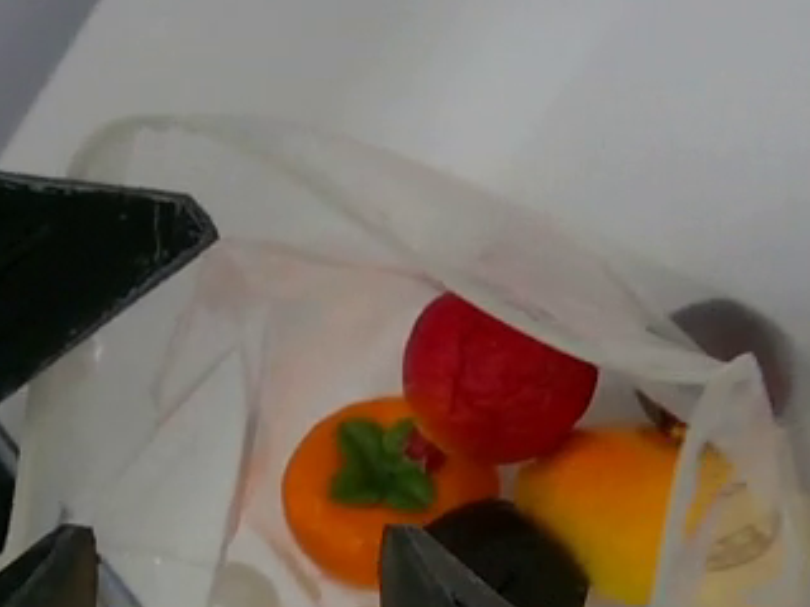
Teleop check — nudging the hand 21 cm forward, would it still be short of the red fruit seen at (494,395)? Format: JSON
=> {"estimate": false}
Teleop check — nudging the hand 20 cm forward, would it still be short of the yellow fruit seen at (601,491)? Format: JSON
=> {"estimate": false}
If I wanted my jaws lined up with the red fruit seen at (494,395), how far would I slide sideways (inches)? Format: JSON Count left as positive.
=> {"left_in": -3.3}
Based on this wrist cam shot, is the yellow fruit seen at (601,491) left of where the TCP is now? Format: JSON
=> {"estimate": false}
